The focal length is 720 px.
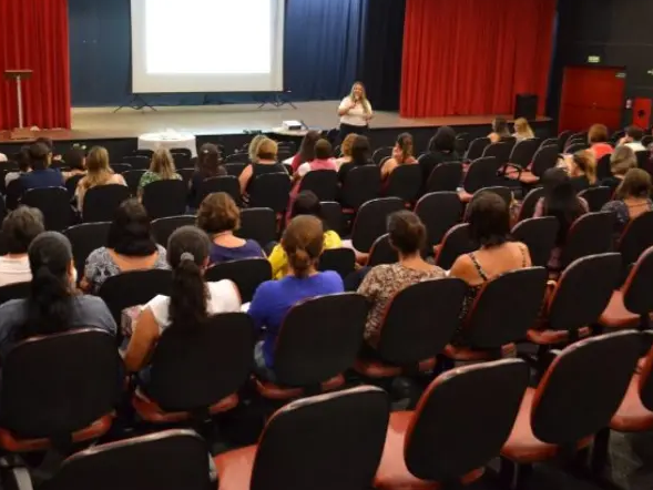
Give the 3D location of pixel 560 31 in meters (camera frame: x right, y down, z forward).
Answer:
(4.71, -4.32, 14.82)

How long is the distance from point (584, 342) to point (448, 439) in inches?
23.7

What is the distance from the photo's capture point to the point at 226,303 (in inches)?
119

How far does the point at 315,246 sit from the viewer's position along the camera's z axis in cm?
314

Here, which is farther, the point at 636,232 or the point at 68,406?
the point at 636,232

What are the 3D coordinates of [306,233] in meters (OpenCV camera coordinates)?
(-0.09, -0.05, 3.10)

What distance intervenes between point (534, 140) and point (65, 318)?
287 inches

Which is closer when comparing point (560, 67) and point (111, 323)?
point (111, 323)

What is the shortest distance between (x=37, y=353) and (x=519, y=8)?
13909 mm

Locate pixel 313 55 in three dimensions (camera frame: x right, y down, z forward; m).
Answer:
(-0.30, -4.26, 16.18)

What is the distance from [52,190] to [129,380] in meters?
2.76

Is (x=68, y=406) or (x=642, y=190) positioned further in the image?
(x=642, y=190)

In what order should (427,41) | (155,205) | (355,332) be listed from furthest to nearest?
(427,41)
(155,205)
(355,332)

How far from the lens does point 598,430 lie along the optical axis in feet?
9.29

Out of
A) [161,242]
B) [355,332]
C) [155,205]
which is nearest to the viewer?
[355,332]

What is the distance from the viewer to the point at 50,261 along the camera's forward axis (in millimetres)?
2752

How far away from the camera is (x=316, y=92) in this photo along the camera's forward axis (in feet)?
53.9

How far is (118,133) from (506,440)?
8.97 metres

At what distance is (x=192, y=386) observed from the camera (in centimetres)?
282

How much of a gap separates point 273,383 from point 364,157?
405cm

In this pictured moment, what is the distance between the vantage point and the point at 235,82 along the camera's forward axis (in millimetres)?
13504

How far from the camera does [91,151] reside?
5.67m

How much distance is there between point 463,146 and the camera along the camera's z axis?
12097mm
